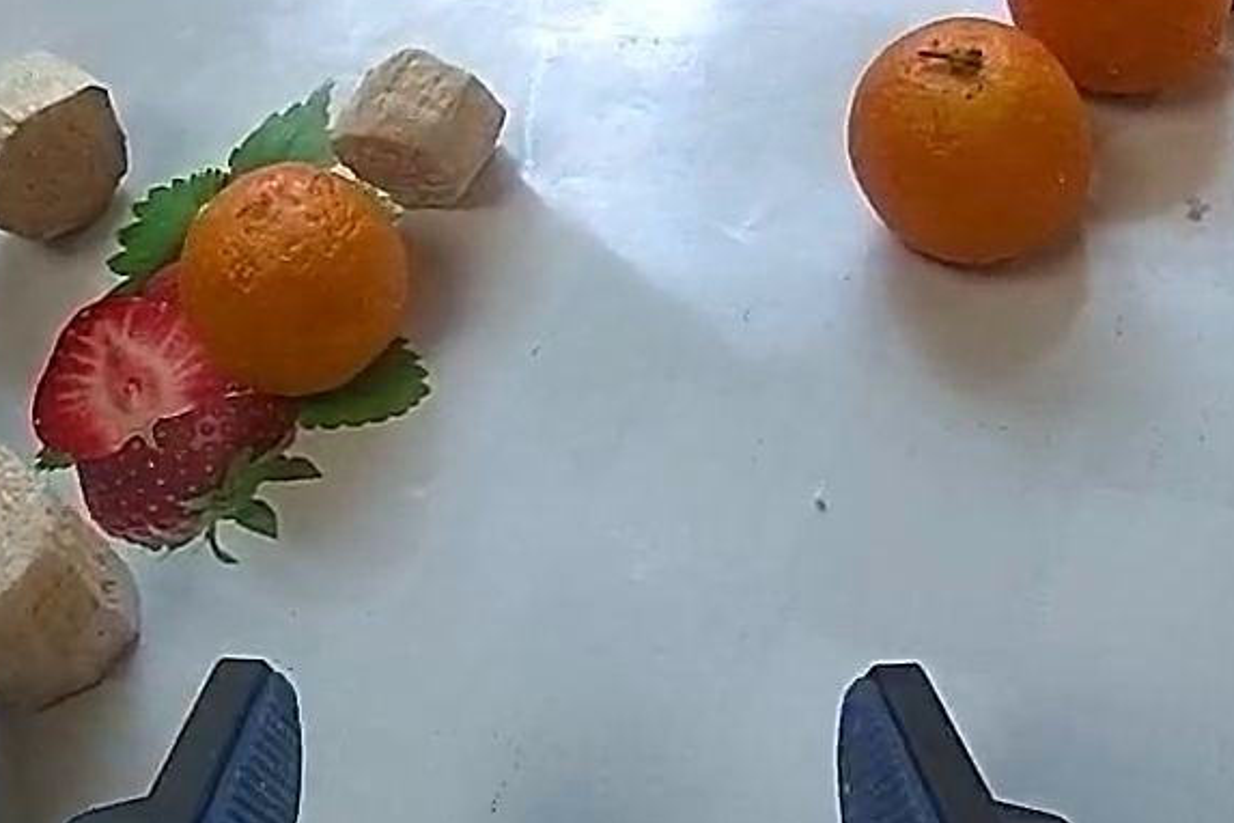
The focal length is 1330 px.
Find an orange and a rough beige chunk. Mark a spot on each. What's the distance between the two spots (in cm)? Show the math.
Orange: pixel (961, 117), depth: about 16.8 cm
Rough beige chunk: pixel (5, 582), depth: about 15.9 cm
Difference in the image plane: about 13.9 cm
Depth difference = 16.8 - 15.9 = 0.9 cm
Total distance = sqrt(difference in the image plane^2 + depth difference^2) = sqrt(13.9^2 + 0.9^2) = 13.9 cm
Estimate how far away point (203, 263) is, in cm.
19.1
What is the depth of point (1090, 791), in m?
0.136
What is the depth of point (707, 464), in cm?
17.7
